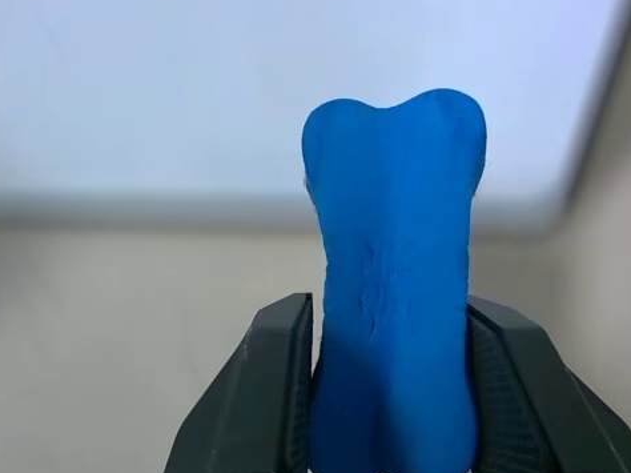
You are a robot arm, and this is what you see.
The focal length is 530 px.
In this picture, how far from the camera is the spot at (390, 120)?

3.8 in

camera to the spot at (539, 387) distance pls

2.7 in

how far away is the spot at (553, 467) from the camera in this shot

2.4 in

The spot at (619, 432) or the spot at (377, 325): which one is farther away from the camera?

The spot at (377, 325)

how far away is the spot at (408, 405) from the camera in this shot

3.2 in

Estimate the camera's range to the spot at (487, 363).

3.1 in

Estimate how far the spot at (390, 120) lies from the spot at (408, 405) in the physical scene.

2.0 in

